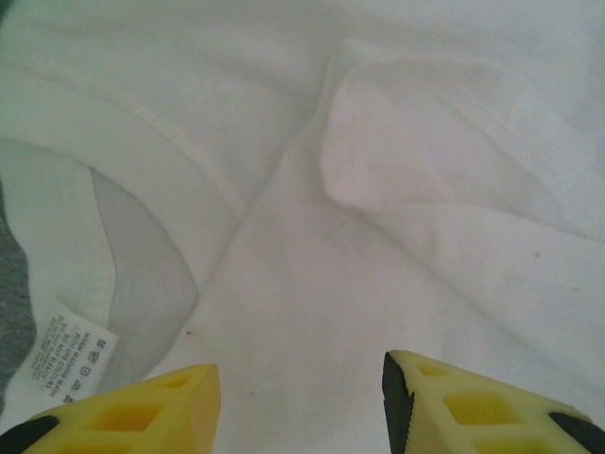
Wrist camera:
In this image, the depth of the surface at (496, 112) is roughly 13.8 cm.
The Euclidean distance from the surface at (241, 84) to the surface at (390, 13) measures 5.6 cm.
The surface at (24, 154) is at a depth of 12.3 cm.
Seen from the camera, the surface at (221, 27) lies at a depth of 12.5 cm.
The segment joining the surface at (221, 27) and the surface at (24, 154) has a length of 7.7 cm.
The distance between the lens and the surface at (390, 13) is 13.0 cm.
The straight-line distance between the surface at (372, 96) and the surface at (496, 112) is 4.6 cm.
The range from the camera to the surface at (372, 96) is 13.3 cm.
